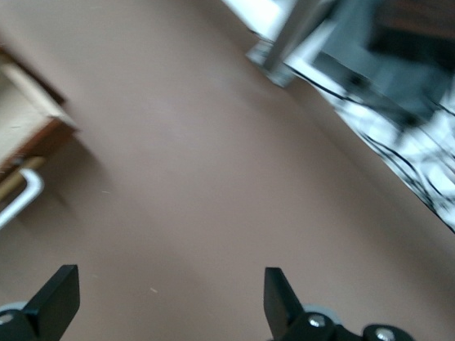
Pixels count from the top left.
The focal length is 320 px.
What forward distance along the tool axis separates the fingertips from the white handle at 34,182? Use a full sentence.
The forward distance from the fingertips along the tool axis to the white handle at 34,182 is 24.9 cm.

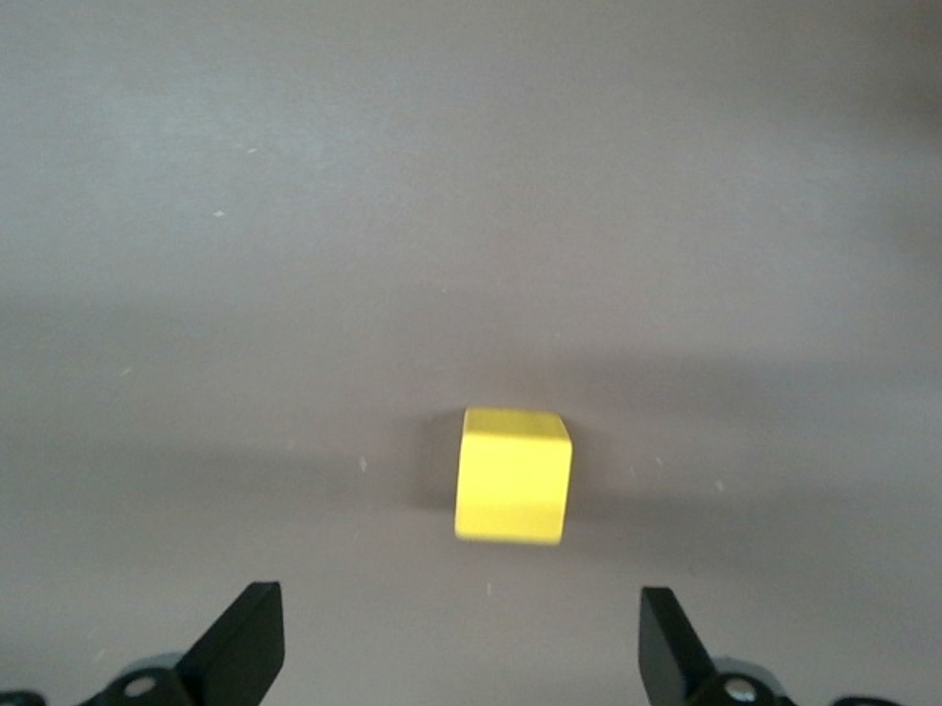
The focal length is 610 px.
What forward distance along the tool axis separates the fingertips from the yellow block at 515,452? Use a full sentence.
The forward distance from the fingertips along the tool axis to the yellow block at 515,452 is 11.1 cm.

